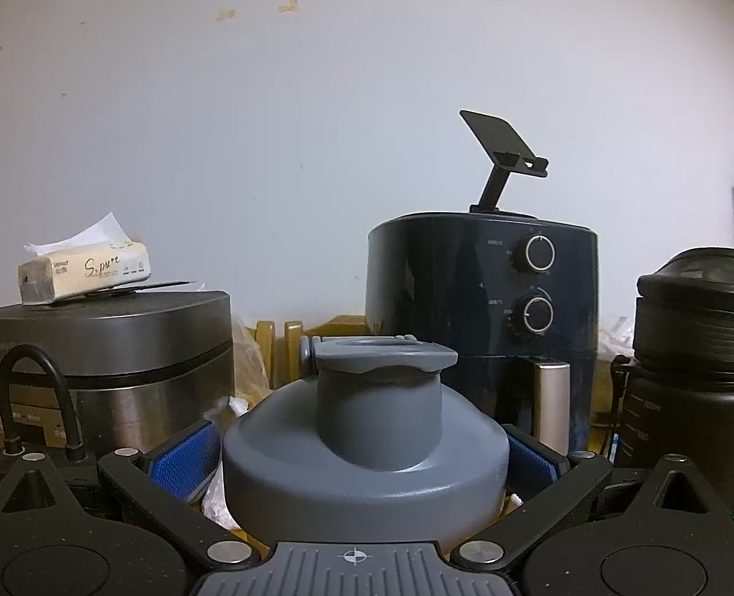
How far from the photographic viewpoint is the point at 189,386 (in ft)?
1.09

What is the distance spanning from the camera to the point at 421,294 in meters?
0.40

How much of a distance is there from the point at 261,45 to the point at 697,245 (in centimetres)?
121.0

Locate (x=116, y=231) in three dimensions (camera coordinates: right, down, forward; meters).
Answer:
(-0.264, -0.075, 0.393)

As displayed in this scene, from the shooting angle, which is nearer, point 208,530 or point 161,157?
point 208,530

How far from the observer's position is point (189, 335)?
0.33 m

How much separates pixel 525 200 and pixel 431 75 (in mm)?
327

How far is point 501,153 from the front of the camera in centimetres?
40.3

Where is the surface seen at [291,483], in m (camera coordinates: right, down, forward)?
(-0.017, 0.042, 0.089)

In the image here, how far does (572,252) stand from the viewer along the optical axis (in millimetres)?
396

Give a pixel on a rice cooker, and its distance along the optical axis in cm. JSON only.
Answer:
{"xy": [106, 353], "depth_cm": 26.1}

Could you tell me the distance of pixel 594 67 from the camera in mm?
856

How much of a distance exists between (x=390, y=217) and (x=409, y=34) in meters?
0.42

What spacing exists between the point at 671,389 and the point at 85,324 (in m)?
0.34

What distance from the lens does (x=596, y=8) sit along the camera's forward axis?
854 mm

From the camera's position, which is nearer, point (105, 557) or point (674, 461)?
point (105, 557)

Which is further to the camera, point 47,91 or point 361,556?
point 47,91

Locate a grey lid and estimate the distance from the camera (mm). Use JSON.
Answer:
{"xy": [364, 457], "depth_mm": 92}

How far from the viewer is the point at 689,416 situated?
12.5cm
